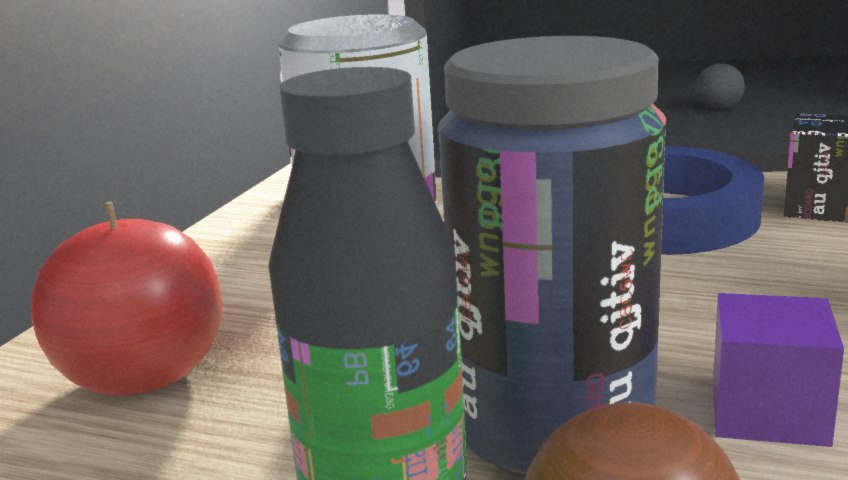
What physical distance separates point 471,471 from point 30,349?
0.215 metres

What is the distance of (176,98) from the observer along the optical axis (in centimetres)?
88.8

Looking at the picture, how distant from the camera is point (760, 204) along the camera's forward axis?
478 mm

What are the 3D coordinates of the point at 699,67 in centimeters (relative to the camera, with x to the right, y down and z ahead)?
(23.3, -14.6, 79.1)

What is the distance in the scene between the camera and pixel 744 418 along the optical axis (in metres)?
0.311

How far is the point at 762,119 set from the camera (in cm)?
63.1

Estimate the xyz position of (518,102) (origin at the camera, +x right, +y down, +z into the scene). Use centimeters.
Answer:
(2.5, -3.7, 25.2)

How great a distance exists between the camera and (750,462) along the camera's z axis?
302 mm

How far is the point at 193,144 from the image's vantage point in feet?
3.018

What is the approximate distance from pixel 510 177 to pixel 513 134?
0.012 m

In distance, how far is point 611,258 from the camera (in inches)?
10.49

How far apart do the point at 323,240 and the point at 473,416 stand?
114 millimetres

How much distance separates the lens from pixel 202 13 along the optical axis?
91.7 cm

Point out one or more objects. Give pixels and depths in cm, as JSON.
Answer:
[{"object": "cube", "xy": [776, 369], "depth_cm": 30.1}, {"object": "bottle", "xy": [365, 288], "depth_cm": 20.8}]

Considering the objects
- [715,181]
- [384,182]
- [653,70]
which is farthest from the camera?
[715,181]

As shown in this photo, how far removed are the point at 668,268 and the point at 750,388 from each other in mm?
144

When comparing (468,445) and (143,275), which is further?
(143,275)

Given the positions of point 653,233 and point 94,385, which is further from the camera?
point 94,385
